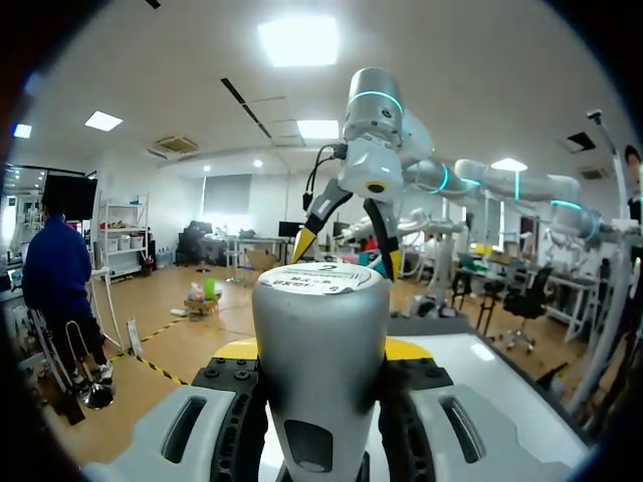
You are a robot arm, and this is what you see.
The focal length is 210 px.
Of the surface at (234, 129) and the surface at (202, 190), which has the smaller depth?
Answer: Looks like the surface at (234, 129).
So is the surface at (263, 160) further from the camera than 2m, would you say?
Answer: yes
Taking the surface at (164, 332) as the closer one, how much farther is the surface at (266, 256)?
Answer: Around 1.82m, I think.
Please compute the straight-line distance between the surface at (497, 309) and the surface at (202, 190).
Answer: They're about 7.13m apart.
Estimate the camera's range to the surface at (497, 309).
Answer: Looks like 2.57m.
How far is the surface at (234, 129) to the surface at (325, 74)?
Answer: They're about 1.87m apart.
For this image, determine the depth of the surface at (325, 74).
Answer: Roughly 1.60m from the viewpoint.
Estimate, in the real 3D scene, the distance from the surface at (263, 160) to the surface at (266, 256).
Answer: I get 2.22m.
